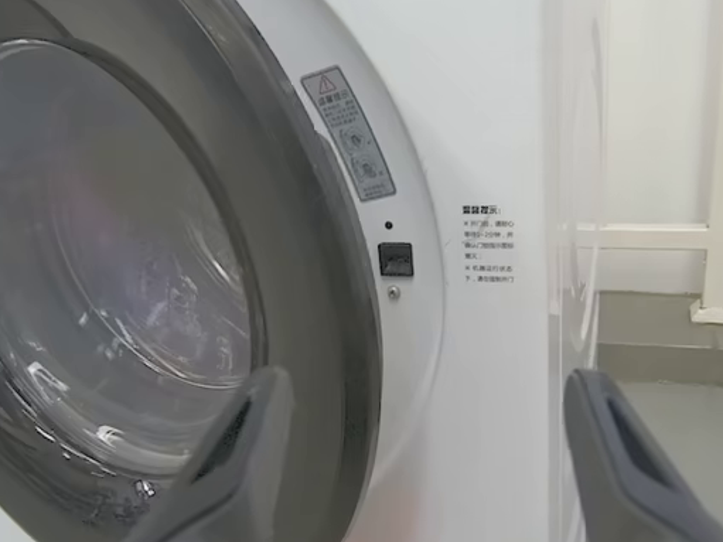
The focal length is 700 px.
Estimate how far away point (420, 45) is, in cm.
37.3
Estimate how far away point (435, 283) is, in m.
0.44
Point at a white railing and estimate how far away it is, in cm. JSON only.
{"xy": [722, 237], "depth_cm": 123.4}
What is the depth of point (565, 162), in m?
0.42
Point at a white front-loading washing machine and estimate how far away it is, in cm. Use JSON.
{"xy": [181, 6], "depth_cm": 33.7}
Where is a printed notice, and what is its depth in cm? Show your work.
Position in the image: (490, 229)
Opposite edges: (488, 204), (488, 283)
Span in the image = 283 - 204 = 79 px
True span ≈ 4.6 cm
Depth = focal length · true span / span in the image = 700 · 4.6 / 79 = 40.8 cm
